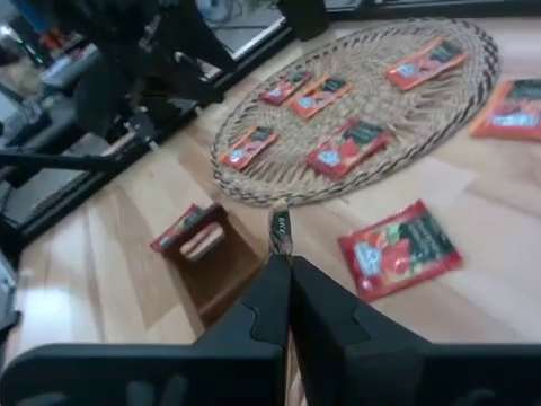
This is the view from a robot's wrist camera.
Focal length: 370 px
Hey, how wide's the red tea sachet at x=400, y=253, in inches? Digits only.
3
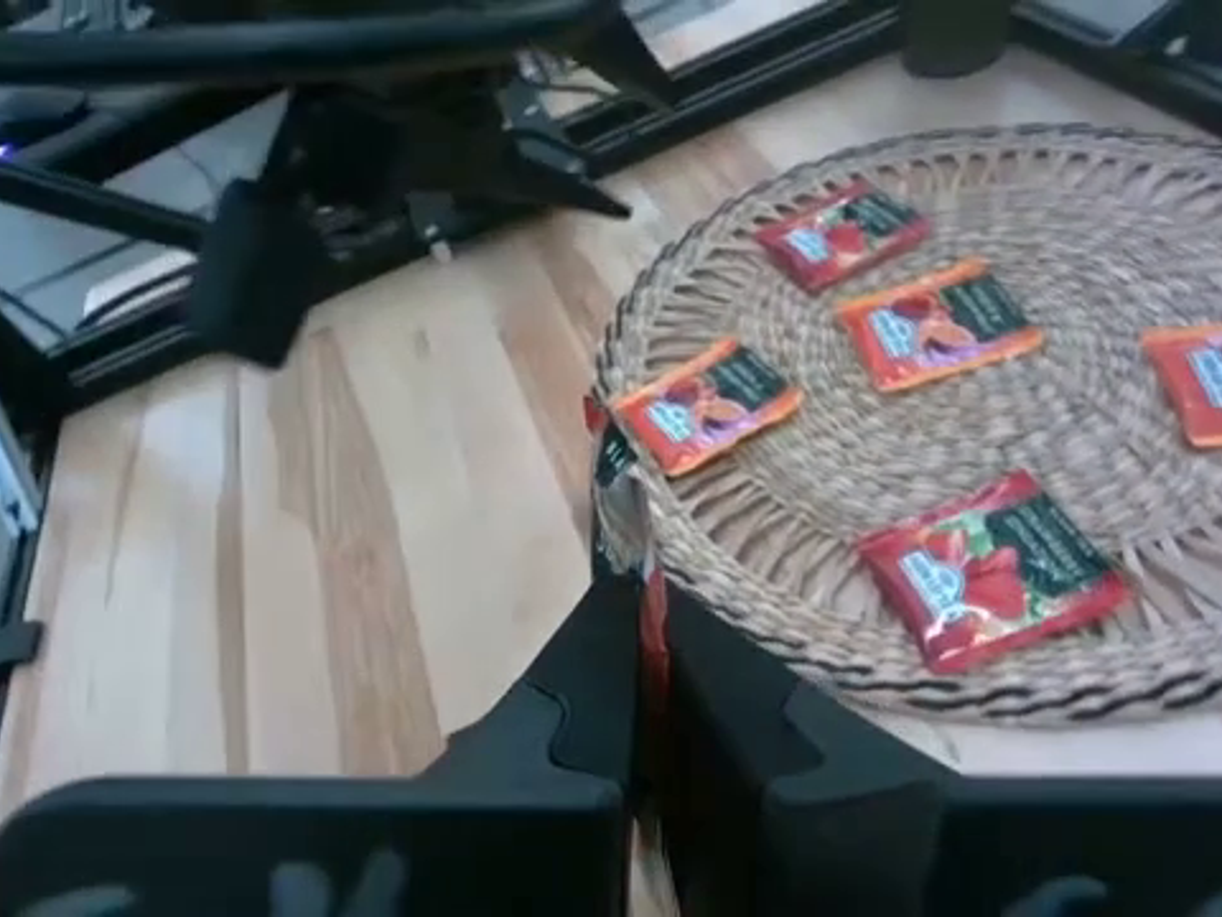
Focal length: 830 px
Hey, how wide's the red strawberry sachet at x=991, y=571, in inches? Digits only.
3
